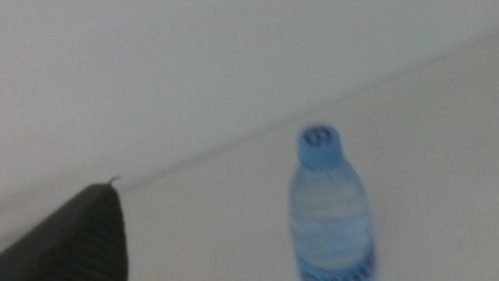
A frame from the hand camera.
Where would the bottle at x=330, y=209 land, top or bottom, once the image is given a quarter-turn counterclockwise? top
Sliding a ruler held flat across the picture from its bottom edge upward, which of the blue cap at x=321, y=154 or the bottle at x=330, y=209 does the ruler reach first? the bottle
